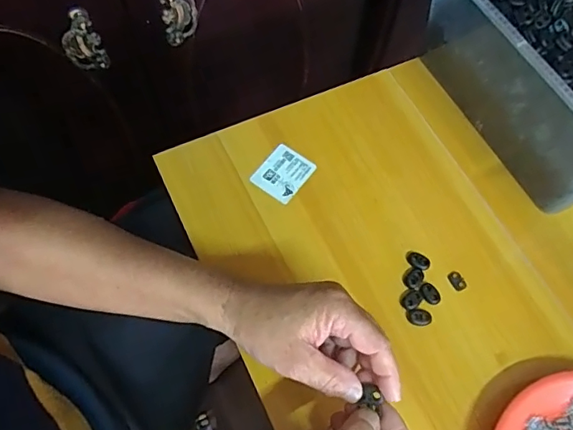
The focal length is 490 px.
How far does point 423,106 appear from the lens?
1.921 ft

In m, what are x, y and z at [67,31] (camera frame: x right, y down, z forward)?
(-0.234, -0.196, 0.527)

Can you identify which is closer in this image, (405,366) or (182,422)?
(405,366)

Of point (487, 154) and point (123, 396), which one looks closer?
point (123, 396)

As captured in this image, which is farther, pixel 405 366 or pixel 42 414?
pixel 405 366

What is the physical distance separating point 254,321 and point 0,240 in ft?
0.65

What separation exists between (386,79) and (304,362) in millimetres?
368

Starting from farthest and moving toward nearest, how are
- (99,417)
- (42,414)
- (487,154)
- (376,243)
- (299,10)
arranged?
(299,10)
(487,154)
(376,243)
(99,417)
(42,414)

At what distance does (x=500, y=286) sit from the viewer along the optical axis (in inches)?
19.28

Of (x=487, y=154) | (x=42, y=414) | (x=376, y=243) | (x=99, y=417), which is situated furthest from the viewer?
(x=487, y=154)

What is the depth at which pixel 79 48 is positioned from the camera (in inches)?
21.74

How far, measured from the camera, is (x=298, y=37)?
0.70 metres

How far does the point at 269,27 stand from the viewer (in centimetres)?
66.5

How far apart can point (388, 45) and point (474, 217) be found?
1.143 ft

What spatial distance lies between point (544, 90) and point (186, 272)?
0.38m

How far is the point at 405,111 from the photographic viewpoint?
56.8cm

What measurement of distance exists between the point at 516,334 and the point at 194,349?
310 millimetres

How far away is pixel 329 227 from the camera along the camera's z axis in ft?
1.66

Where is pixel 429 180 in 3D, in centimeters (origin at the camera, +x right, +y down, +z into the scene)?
(15.6, -3.8, 53.8)

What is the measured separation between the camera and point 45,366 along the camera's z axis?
433 millimetres

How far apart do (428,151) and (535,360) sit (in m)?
0.24

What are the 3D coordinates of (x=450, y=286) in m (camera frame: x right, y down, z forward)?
(0.161, 0.070, 0.483)

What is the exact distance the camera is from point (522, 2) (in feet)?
1.79
